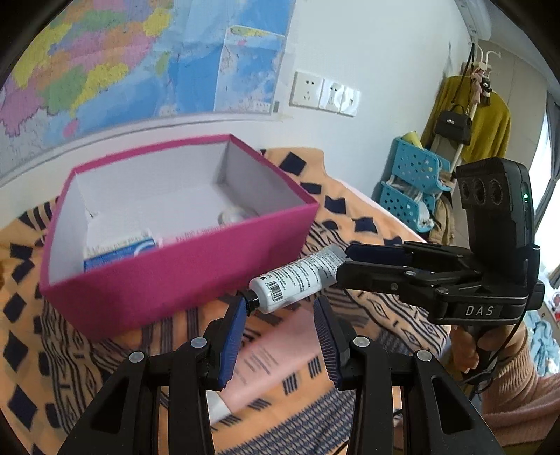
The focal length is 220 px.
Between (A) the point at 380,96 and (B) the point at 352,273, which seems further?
(A) the point at 380,96

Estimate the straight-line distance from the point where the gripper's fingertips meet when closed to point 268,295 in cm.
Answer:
1.0

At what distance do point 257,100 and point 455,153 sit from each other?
106.1 cm

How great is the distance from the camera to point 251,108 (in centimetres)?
37.4

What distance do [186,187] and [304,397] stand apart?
38.0 cm

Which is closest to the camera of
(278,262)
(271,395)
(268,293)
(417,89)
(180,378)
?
(180,378)

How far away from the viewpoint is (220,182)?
0.408 m

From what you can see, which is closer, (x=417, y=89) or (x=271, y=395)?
(x=271, y=395)

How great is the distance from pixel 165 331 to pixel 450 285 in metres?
0.256

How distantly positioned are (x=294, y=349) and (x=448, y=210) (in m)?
1.252

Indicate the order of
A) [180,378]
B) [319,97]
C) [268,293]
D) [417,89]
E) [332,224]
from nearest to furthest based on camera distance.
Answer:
[180,378] → [268,293] → [332,224] → [319,97] → [417,89]

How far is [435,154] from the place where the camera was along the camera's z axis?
811 millimetres

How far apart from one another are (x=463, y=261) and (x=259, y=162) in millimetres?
285

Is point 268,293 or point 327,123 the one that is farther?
point 327,123

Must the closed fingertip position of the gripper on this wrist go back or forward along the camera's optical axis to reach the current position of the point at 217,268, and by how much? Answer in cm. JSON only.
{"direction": "forward", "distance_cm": 7.0}

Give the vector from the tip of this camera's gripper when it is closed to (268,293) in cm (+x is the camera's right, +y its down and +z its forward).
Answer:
(-0.7, -0.7, -0.4)

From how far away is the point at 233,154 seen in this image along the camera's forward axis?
35.3 cm

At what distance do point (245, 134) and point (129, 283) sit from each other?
38.1 centimetres

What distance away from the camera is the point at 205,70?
26.9 cm

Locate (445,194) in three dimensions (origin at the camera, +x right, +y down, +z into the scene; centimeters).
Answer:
(101.4, -32.1, 102.2)

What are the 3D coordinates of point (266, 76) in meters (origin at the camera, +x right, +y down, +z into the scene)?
(-0.030, -0.342, 0.336)

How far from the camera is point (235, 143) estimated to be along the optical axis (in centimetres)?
33.8

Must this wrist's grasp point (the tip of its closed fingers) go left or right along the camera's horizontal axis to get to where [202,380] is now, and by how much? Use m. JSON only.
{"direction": "left", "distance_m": 0.028}

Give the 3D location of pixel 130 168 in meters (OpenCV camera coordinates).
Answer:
(-0.244, -0.126, 0.271)

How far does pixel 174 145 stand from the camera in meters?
0.297

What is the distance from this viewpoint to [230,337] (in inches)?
3.32

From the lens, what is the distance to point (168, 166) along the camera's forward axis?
31.6 centimetres
